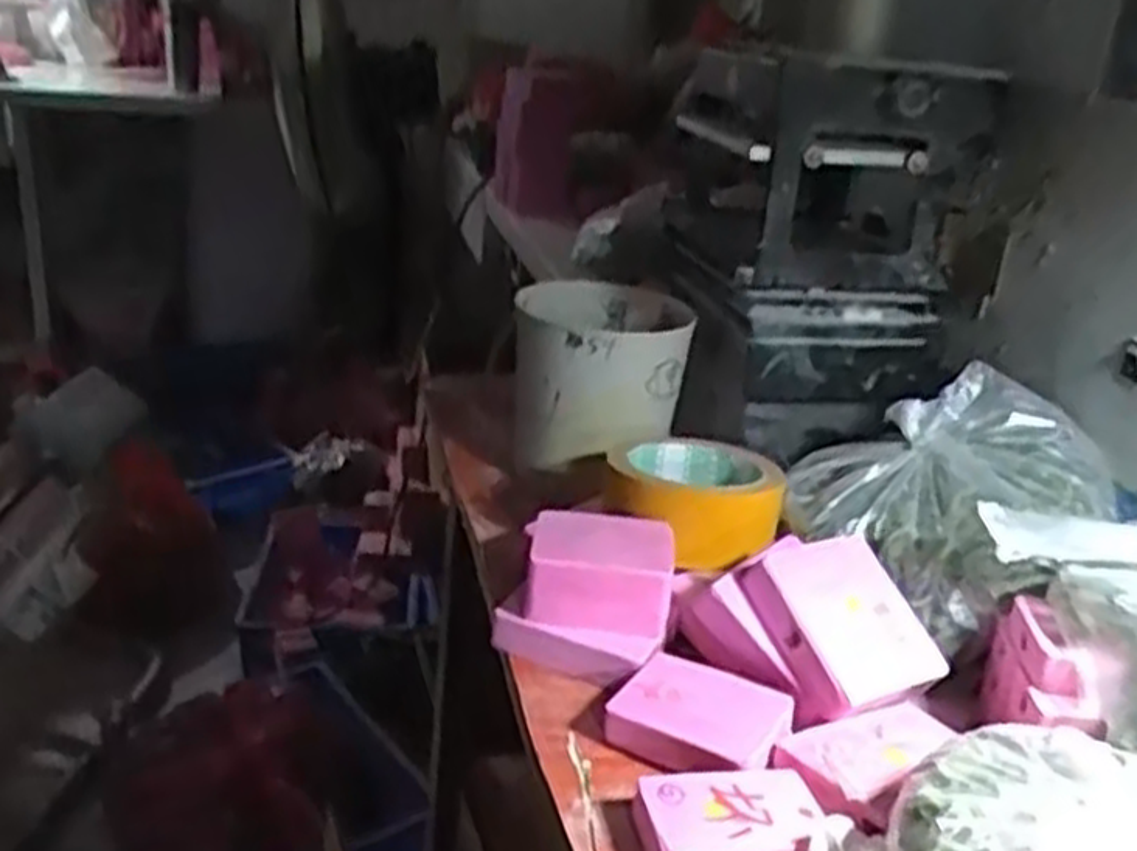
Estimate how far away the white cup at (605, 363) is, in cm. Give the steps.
Opposite edges: (559, 280), (559, 469)
Real size ≈ 12.5 cm
Apparent size = 469 − 280 = 189 px
Focal length ≈ 1110 px
Distance from the camera = focal length × real size ÷ apparent size = 1110 × 12.5 ÷ 189 = 73.4 cm
